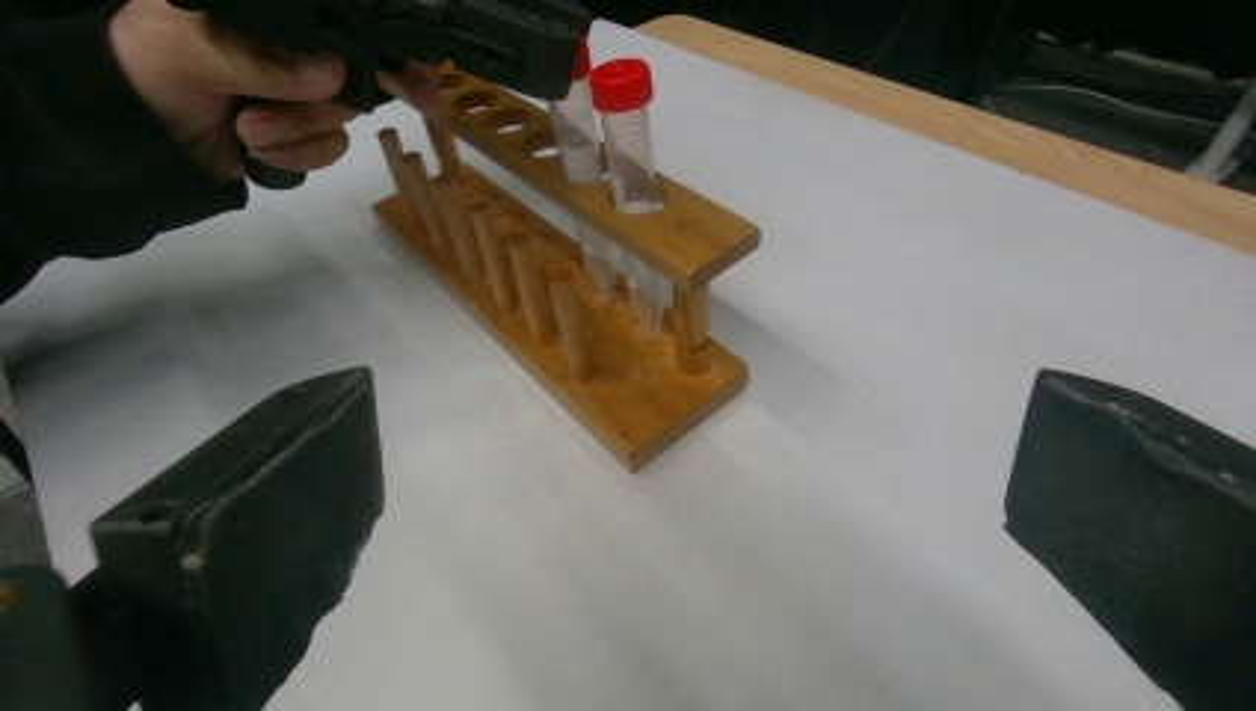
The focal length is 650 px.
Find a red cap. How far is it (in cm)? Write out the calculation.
Position in the image: (620, 81)
Edges: (594, 89), (650, 81)
Size in the image = √((650 - 594)² + (89 - 81)²) = 57 px
Physical size ≈ 1.9 cm
Distance = focal length · physical size / size in the image = 650 · 1.9 / 57 = 21.7 cm
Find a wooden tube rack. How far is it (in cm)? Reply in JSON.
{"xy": [638, 383], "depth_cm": 27.3}
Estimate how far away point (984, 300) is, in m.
0.313
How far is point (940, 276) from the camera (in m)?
0.327
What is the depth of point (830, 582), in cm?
22.4
